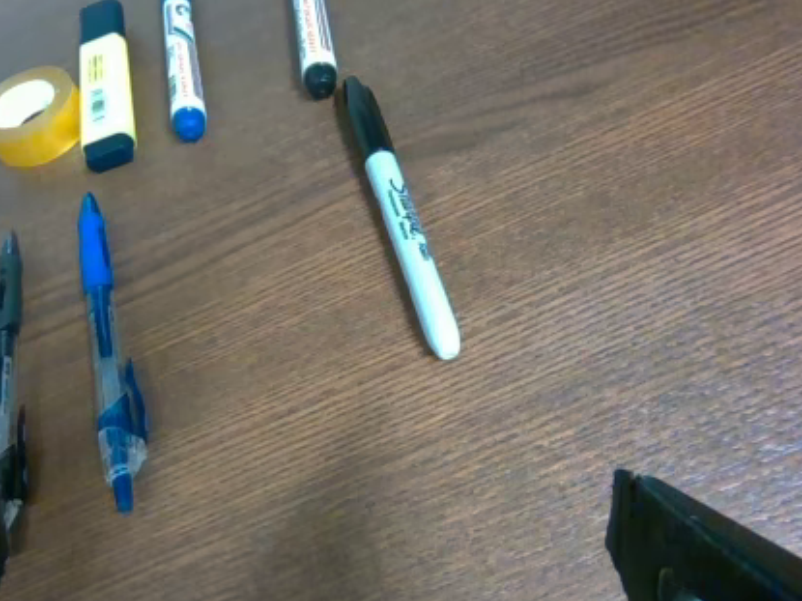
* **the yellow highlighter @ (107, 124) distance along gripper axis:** 22.2 centimetres
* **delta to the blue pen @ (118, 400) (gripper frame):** left 6.8 centimetres; down 5.9 centimetres; forward 10.8 centimetres
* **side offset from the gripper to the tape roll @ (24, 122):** left 14.5 centimetres
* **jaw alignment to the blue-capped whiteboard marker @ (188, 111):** left 5.8 centimetres; up 2.1 centimetres
